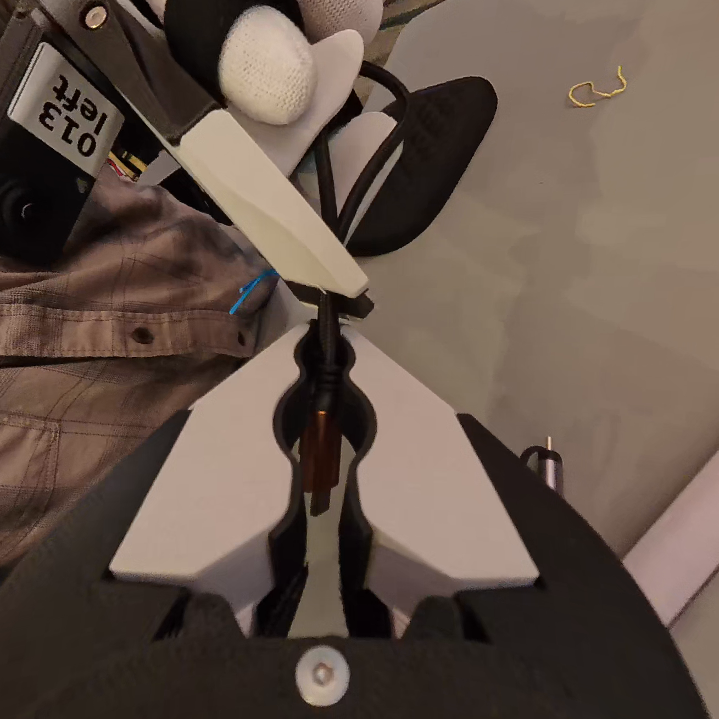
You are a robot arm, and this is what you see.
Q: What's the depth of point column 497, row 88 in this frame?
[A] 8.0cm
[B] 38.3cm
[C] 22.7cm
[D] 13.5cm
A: [B] 38.3cm
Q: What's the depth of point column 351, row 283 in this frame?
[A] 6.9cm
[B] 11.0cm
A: [B] 11.0cm
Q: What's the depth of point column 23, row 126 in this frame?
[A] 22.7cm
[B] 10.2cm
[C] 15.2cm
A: [C] 15.2cm
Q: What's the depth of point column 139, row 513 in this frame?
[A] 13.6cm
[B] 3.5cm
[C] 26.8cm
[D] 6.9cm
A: [D] 6.9cm
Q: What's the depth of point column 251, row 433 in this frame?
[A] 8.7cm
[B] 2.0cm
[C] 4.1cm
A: [A] 8.7cm
